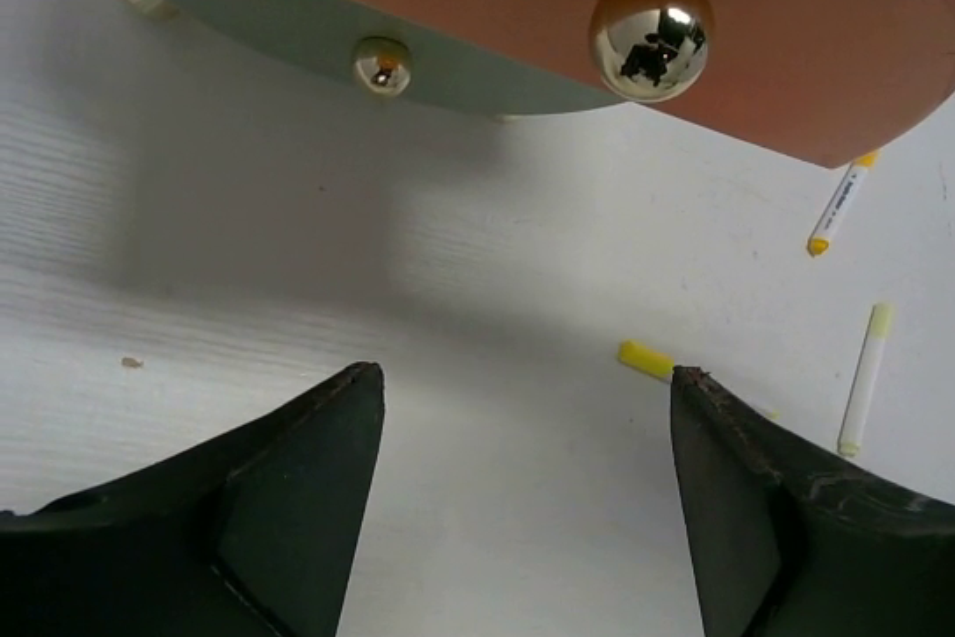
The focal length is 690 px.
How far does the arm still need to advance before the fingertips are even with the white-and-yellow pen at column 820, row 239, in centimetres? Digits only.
26.1
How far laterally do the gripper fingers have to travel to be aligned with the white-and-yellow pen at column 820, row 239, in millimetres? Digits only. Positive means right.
195
